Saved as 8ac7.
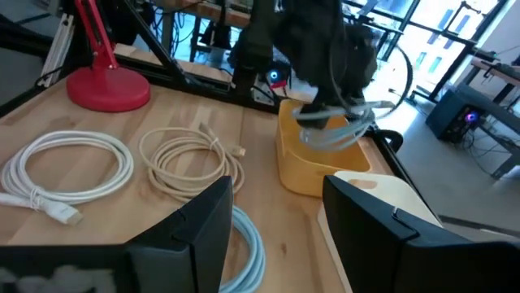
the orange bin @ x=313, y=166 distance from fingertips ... 308mm
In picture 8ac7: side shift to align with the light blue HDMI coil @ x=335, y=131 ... 115mm to the right
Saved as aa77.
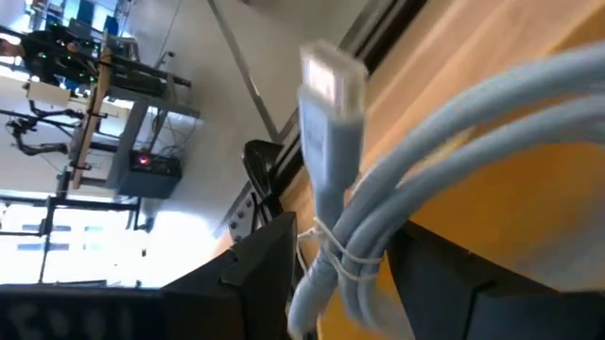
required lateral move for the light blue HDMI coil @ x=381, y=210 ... right
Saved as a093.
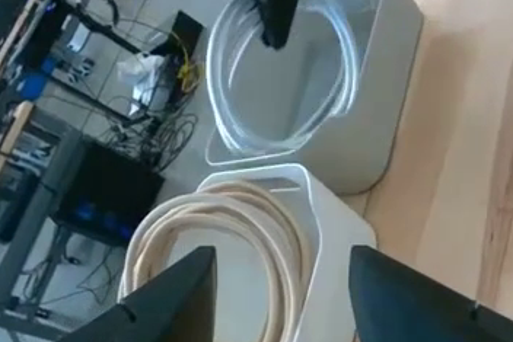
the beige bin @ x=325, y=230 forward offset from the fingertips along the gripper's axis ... 170mm
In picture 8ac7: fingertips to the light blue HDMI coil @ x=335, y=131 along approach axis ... 325mm
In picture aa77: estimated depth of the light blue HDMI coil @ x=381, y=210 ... 85mm
